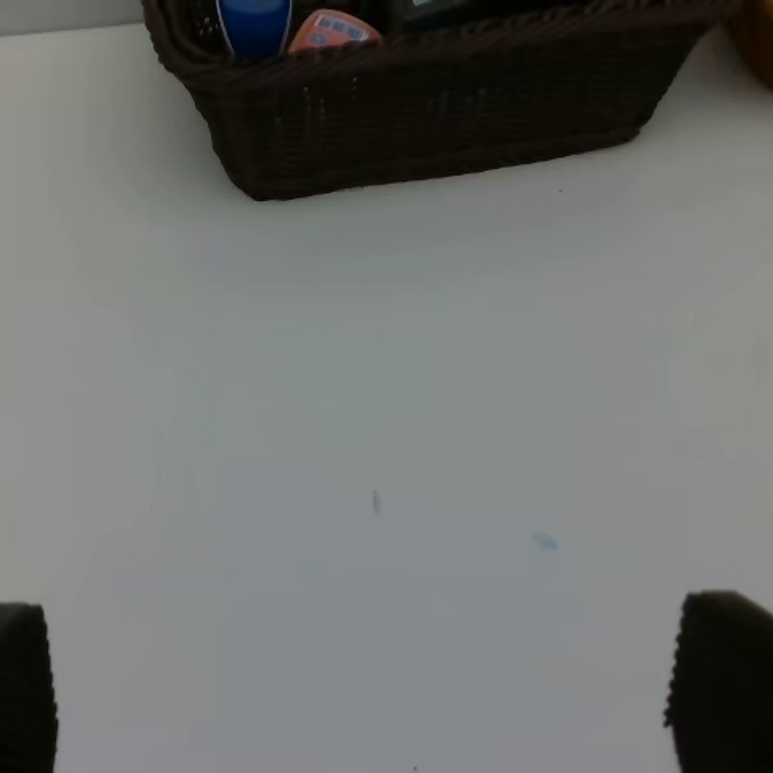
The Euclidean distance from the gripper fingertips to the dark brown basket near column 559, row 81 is 40 cm.
